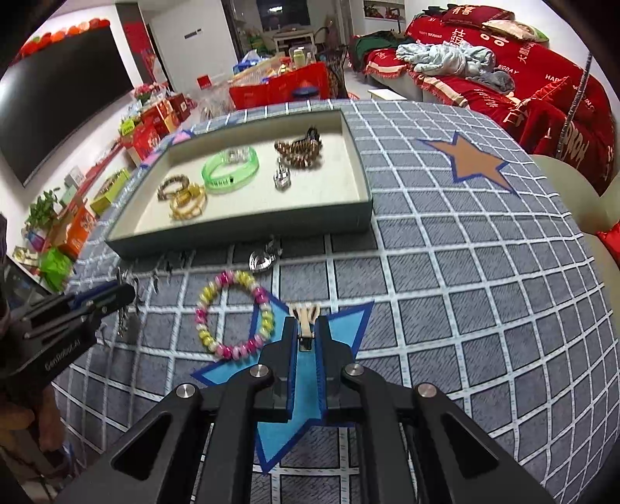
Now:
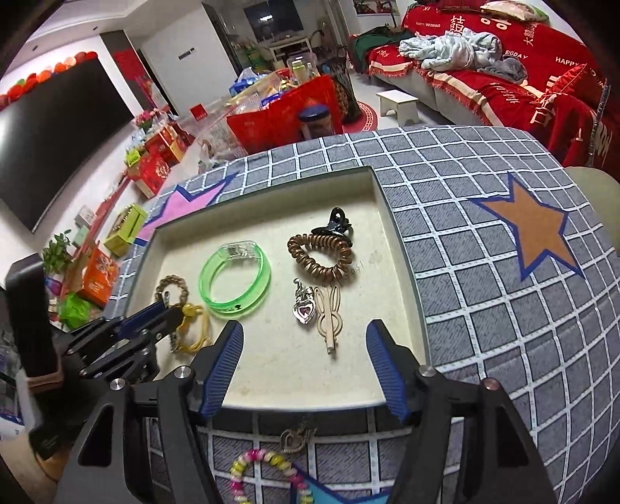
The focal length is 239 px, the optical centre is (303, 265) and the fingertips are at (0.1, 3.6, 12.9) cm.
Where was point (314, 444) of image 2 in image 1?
[278, 266]
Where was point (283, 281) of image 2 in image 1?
[267, 169]
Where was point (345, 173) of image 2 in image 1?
[322, 113]
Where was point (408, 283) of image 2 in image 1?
[359, 171]
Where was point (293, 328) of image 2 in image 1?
[270, 192]
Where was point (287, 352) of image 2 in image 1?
[264, 204]
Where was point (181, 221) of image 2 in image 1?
[189, 141]
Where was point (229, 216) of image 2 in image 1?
[229, 139]
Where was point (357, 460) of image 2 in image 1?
[316, 278]
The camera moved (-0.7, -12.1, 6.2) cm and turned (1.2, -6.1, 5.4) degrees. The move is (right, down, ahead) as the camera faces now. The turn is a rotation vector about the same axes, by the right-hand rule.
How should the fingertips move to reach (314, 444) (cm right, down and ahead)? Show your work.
Match in image 1: (278, 266)
Lens distortion: too large to triangulate
Estimated depth ≈ 13.3 cm
Right of the camera ≈ 0.7 cm
Down from the camera ≈ 12.6 cm
From the fingertips = (right, down, depth) - fingertips = (0.7, 12.6, 13.3) - (0.1, 3.6, 12.9) = (0.6, 9.0, 0.4) cm
Between the fingers? no
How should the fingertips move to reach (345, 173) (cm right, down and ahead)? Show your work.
Match in image 1: (322, 113)
Lens distortion: too large to triangulate
Estimated depth ≈ 23.1 cm
Right of the camera ≈ 4.3 cm
Down from the camera ≈ -9.5 cm
From the fingertips = (right, down, depth) - fingertips = (4.3, -9.5, 23.1) - (0.1, 3.6, 12.9) = (4.2, -13.1, 10.2) cm
Between the fingers? no
